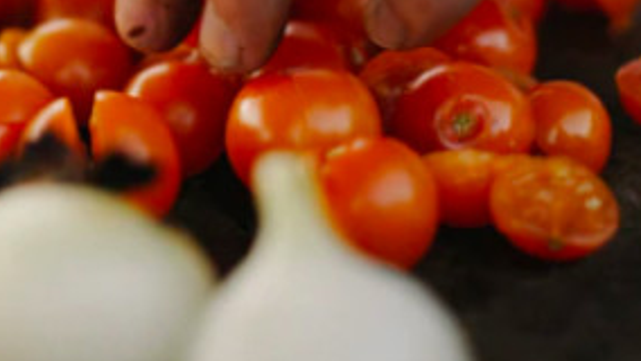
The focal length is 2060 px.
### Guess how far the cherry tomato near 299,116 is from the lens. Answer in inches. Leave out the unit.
14.3

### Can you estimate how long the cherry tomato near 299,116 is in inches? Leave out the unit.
1.0

